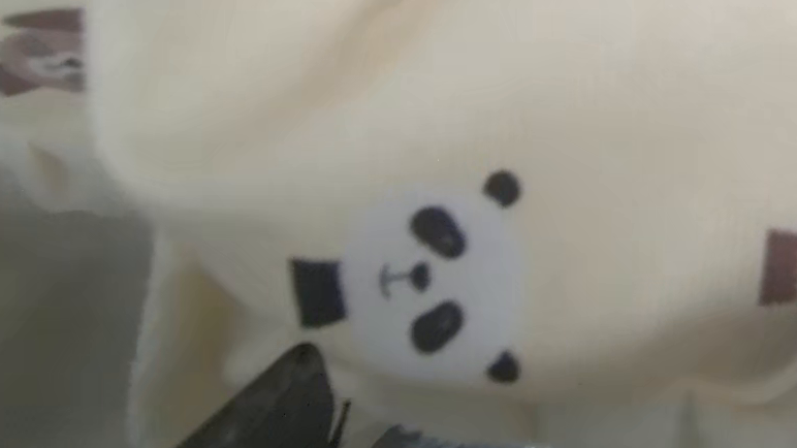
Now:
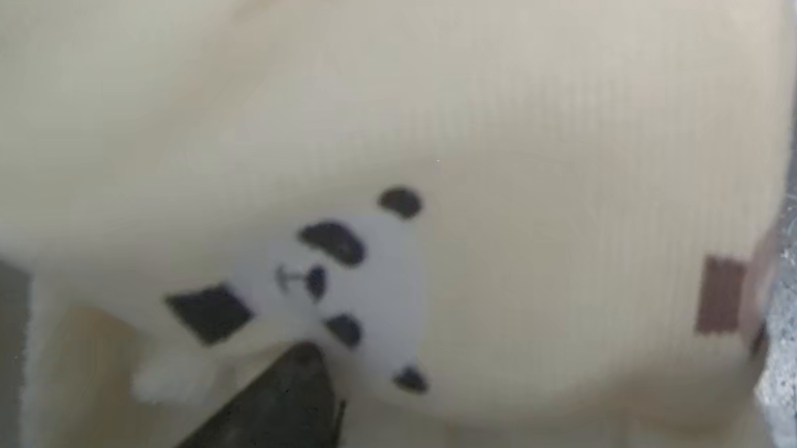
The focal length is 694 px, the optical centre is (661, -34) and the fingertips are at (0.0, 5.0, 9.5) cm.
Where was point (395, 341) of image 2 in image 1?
[486, 318]
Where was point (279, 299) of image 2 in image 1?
[378, 290]
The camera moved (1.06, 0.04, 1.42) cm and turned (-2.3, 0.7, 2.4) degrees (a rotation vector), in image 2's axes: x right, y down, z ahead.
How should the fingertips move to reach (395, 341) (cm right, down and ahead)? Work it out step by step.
Same point in image 1: (486, 318)
Lens distortion: small
With the camera's turn undone = (486, 318) rotated by (2.3, -0.7, -2.4) degrees = (495, 292)
Parallax in x = 495 - 395 = 100 px
Pixels from centre = 495 - 661 = -166 px
Depth = (focal length * move right - pixels from centre * move ahead) / parallax = (694 * 1.06 - (-166) * 1.42) / 100 = (735.64 - (-235.72)) / 100 = 971.36 / 100 = 9.7 cm
Right of the camera: about -3.7 cm
Down from the camera: about 4.9 cm
Offset = (right, down, depth) - fingertips = (-3.7, 4.9, 9.7) - (0.0, 5.0, 9.5) = (-3.7, -0.1, 0.2) cm
Between the fingers? maybe
